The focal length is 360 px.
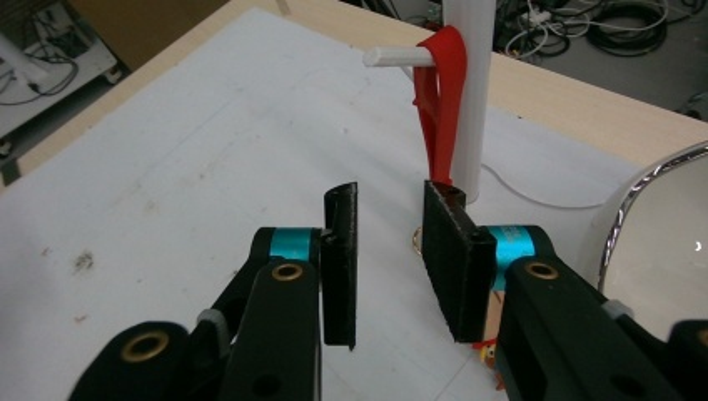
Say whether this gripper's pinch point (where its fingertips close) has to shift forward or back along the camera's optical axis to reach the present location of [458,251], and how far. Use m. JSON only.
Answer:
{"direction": "back", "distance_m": 0.029}

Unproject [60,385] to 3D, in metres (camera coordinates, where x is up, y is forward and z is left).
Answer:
(-0.135, 0.264, 0.214)

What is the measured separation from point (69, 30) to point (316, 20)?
1813 mm

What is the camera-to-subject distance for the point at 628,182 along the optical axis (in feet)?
0.532

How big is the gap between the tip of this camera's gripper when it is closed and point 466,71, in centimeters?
9.1

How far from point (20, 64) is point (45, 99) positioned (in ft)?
0.732

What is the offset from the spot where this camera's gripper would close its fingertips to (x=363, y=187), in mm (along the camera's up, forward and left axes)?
(16, 181, 1)

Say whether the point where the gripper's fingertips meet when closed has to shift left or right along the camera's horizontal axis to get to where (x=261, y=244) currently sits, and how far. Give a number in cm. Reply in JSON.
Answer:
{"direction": "left", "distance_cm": 3.0}

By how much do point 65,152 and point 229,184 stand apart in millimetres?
237

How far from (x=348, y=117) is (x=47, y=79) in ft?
6.434

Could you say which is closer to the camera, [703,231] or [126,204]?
[703,231]

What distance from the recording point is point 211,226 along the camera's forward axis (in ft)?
1.014

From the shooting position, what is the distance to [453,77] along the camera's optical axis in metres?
0.155

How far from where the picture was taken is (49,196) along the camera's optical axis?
37.9 cm

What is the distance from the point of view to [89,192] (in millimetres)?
368

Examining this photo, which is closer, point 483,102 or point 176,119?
point 483,102

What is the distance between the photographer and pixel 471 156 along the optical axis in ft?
0.711

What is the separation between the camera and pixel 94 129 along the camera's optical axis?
1.390 ft

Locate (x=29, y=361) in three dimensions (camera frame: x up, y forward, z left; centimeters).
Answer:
(-12.6, 28.1, 25.2)

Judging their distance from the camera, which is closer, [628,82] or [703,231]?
[703,231]

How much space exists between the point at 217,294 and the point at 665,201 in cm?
28.0

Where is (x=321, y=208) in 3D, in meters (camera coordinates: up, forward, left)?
(-0.006, 0.292, 0.026)

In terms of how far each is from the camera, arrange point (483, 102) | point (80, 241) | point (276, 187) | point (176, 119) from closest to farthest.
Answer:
point (483, 102) < point (276, 187) < point (80, 241) < point (176, 119)

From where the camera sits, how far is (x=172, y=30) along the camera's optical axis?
1.603m

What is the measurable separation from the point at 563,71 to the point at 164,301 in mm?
1300

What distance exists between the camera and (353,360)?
22.8cm

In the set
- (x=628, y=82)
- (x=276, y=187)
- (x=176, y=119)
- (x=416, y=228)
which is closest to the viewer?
(x=416, y=228)
